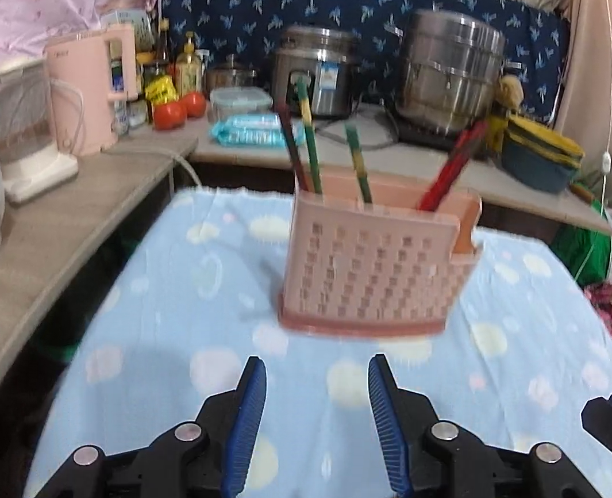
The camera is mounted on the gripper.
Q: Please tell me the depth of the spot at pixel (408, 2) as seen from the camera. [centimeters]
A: 91.9
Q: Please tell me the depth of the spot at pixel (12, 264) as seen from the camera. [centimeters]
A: 30.9
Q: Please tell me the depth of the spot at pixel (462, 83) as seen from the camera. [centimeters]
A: 74.7
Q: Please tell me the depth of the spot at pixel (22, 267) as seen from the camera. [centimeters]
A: 30.8
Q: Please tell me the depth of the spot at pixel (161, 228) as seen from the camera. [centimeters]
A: 46.5
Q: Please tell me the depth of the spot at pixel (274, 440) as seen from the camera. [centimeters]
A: 24.8
